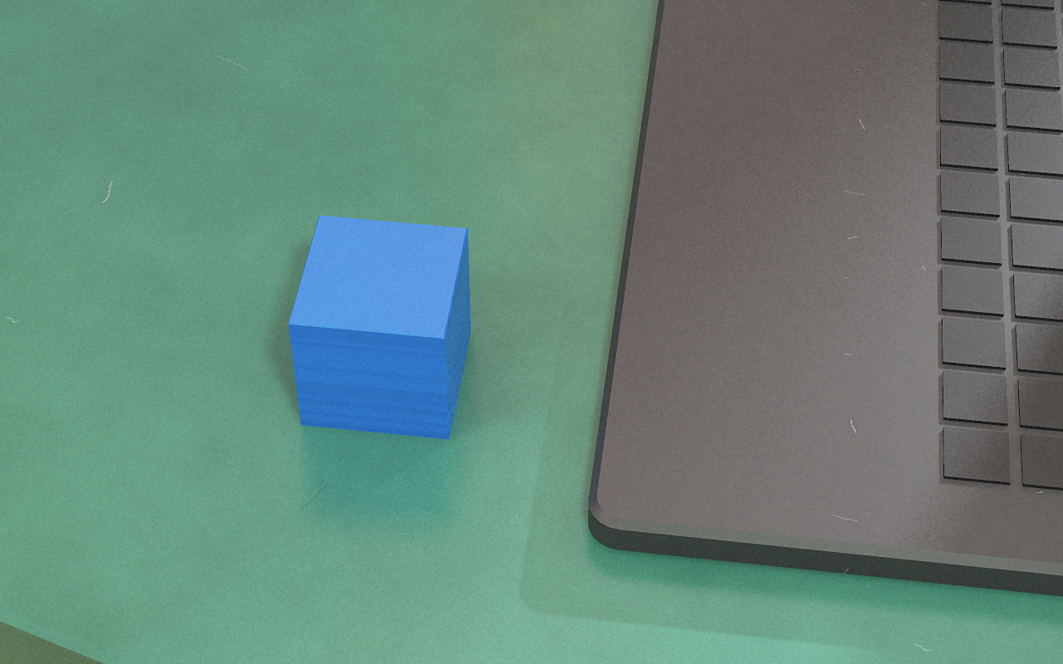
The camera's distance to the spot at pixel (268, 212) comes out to 57.9 centimetres.
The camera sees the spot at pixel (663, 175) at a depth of 57.2 centimetres.
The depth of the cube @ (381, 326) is 49.6 centimetres.
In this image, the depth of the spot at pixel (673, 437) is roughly 50.7 centimetres.
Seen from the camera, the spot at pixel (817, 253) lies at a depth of 55.1 centimetres.
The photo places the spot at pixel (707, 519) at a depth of 48.9 centimetres.
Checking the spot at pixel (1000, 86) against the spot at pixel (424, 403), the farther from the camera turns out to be the spot at pixel (1000, 86).
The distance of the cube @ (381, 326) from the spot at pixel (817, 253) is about 12.8 centimetres.
